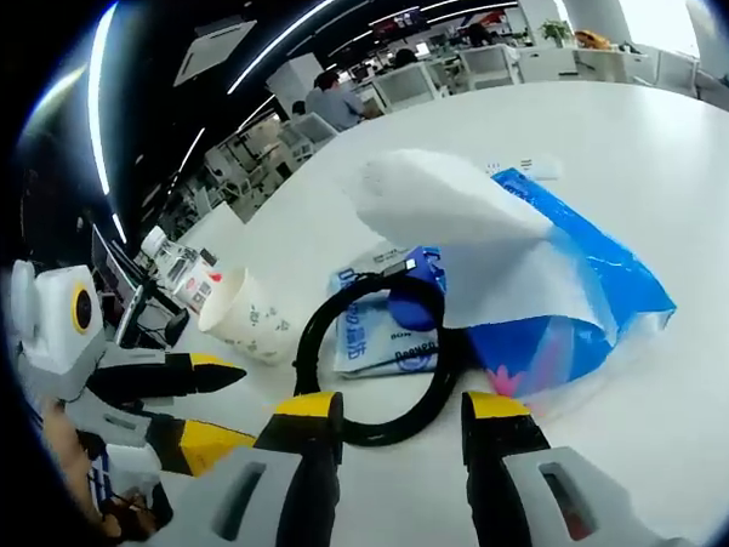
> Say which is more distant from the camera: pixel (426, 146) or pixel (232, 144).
pixel (232, 144)
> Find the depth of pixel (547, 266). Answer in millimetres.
roughly 78 millimetres
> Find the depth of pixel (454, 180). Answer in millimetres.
roughly 90 millimetres
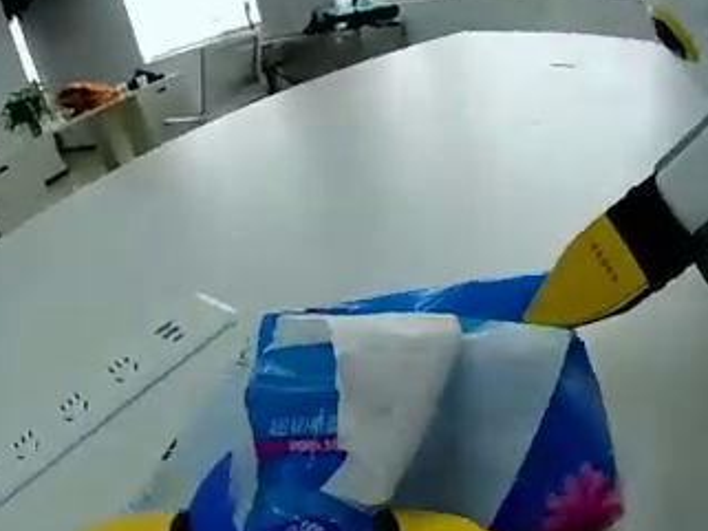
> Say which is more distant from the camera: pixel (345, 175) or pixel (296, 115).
pixel (296, 115)
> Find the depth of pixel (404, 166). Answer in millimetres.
roughly 483 millimetres
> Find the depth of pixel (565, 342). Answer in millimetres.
roughly 132 millimetres
